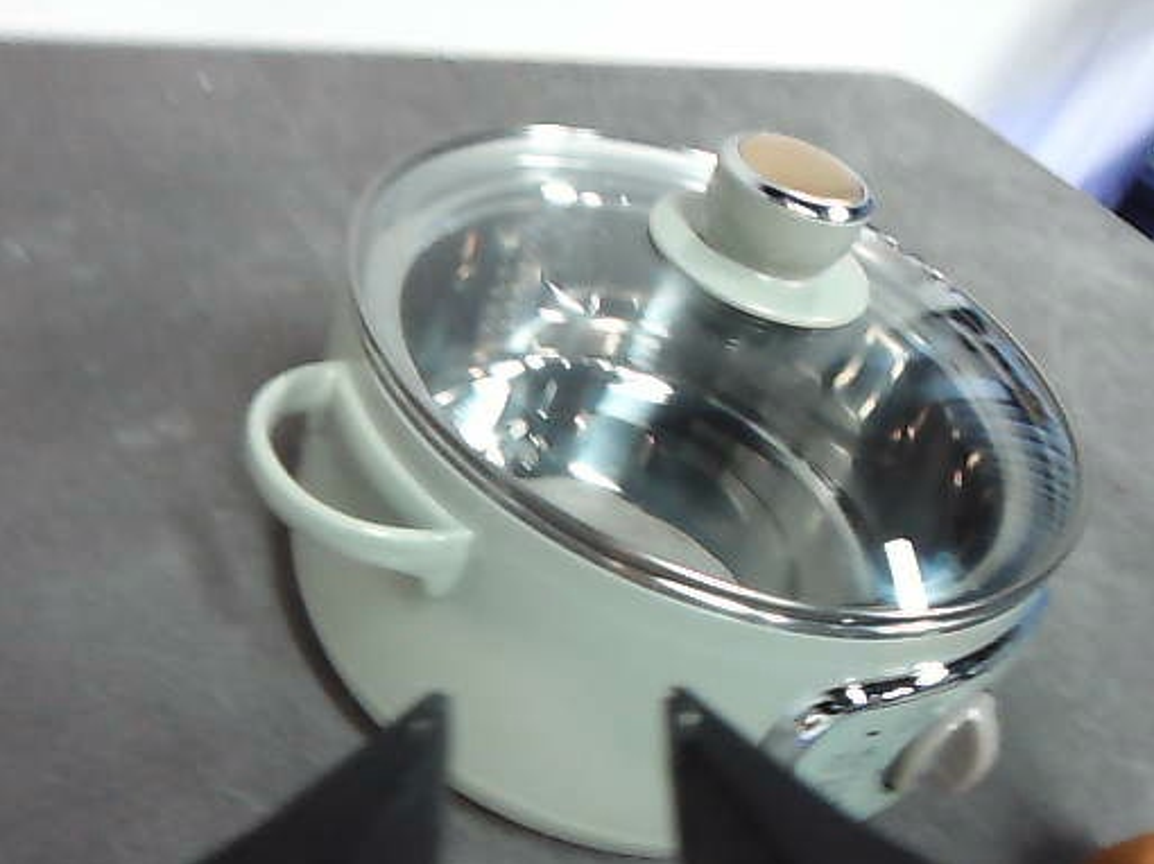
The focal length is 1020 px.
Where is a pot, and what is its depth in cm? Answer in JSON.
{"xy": [655, 430], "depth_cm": 45.4}
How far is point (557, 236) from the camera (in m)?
0.385
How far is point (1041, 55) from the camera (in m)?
1.178
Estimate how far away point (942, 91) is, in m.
1.127
